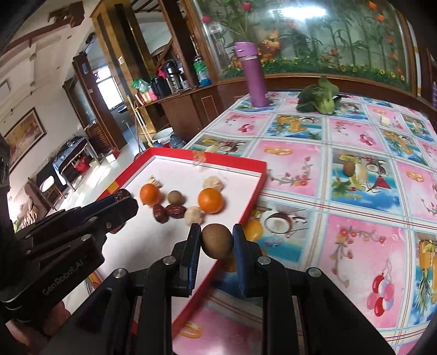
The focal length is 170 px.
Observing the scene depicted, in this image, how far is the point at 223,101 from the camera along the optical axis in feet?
4.621

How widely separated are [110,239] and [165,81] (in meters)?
1.723

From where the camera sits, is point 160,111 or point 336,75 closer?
point 336,75

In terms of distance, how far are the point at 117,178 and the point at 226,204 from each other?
0.230 meters

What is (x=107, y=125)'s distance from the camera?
2.835 metres

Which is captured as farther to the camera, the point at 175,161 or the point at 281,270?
the point at 175,161

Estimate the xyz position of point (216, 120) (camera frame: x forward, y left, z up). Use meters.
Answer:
(0.450, 0.000, 0.181)

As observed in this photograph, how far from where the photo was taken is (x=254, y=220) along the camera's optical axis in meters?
0.200

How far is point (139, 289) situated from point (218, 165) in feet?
0.774

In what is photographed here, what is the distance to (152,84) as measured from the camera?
54.30 inches

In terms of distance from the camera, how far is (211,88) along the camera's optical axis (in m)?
1.324

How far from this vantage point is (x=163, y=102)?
1512 mm

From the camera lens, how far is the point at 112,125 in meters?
2.920

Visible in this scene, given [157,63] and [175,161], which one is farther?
[157,63]

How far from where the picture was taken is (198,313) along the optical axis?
0.424 feet

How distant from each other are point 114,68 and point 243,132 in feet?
7.298

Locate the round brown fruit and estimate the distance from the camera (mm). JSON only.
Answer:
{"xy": [217, 241], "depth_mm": 108}

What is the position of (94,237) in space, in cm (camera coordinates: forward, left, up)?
(7.7, 7.3, -3.1)
